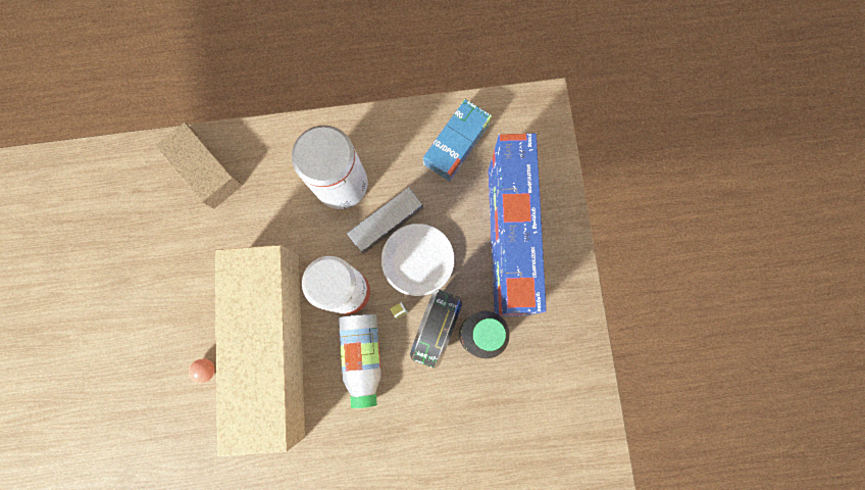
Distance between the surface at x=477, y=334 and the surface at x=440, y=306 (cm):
8.0 cm
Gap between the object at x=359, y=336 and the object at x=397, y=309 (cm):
1.9 cm
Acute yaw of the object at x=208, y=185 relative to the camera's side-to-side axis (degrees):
48°
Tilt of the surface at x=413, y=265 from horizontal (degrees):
0°
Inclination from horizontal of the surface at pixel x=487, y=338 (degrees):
0°
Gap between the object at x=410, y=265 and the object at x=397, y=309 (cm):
1.2 cm
